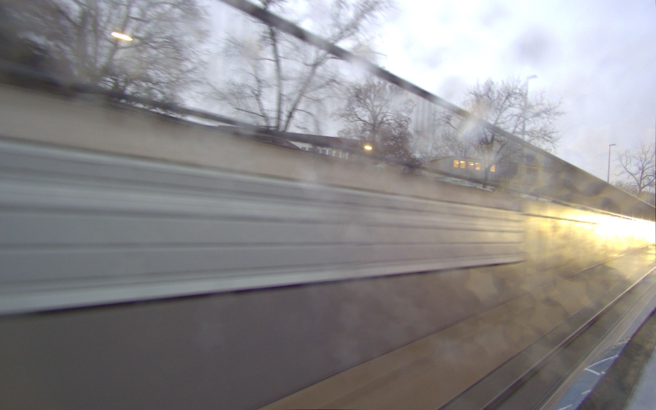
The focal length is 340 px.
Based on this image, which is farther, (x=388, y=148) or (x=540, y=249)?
(x=388, y=148)

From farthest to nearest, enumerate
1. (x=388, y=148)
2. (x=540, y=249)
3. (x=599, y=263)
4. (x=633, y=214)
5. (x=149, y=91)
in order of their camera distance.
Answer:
(x=388, y=148)
(x=633, y=214)
(x=599, y=263)
(x=540, y=249)
(x=149, y=91)

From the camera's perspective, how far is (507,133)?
36.7m

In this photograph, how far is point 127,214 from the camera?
6.12ft

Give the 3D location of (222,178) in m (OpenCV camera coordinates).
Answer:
(-0.68, -0.15, 2.26)

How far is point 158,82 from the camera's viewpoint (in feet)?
6.48

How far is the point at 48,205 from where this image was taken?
65.5 inches

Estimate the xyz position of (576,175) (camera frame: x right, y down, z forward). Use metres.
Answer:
(6.02, -0.59, 8.09)

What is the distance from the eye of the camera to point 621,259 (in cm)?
965

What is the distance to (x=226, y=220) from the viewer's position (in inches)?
88.3

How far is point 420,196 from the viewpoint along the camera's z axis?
21.8 metres

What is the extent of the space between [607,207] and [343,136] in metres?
41.4

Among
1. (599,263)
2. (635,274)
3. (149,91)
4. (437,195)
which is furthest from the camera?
(437,195)

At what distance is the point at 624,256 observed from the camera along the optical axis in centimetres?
1025

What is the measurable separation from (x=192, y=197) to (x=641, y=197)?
735 inches

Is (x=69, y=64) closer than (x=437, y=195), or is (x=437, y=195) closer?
(x=69, y=64)

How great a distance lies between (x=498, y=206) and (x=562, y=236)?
18783mm

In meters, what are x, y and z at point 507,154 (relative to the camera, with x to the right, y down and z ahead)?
(21.66, -5.26, 40.04)

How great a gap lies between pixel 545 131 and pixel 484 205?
17.4m

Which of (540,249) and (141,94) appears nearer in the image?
(141,94)

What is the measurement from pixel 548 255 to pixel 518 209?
2377 cm

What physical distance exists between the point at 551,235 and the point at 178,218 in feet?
22.4

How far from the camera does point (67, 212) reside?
1698 millimetres
